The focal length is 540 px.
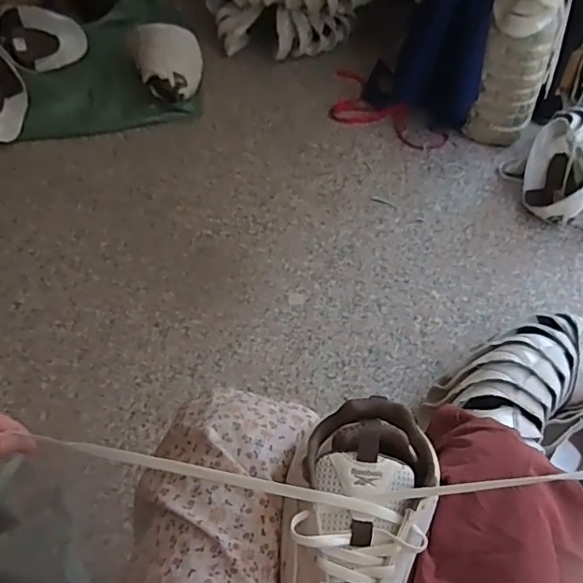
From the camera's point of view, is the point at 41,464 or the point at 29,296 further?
the point at 29,296

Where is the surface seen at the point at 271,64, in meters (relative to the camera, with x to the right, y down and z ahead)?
(-0.049, -0.652, 1.717)

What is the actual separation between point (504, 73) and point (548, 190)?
302mm

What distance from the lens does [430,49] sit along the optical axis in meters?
1.427

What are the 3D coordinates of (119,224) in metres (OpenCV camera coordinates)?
(-0.376, -0.138, 1.276)

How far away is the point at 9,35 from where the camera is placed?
1.657 metres

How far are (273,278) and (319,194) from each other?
11.43 inches

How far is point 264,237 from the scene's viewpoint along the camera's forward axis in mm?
1231

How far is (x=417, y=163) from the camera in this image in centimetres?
140.4

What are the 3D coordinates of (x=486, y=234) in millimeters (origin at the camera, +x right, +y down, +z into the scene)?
(448, -124, 1230)

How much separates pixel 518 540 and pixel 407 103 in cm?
134.4

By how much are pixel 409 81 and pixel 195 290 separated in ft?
2.739

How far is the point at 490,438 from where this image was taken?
0.442 m

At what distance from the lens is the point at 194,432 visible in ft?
1.461

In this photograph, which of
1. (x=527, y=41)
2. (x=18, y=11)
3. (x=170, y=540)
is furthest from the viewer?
(x=18, y=11)

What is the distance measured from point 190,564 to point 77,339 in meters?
0.766

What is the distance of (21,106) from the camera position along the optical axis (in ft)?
5.046

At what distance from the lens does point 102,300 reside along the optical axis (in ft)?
3.717

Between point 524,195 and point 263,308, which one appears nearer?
point 263,308

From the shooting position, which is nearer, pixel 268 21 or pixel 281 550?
pixel 281 550

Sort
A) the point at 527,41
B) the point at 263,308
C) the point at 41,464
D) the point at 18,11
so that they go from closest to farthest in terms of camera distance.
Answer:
1. the point at 41,464
2. the point at 263,308
3. the point at 527,41
4. the point at 18,11

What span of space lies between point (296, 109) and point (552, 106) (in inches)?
26.79

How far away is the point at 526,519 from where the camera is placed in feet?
1.256
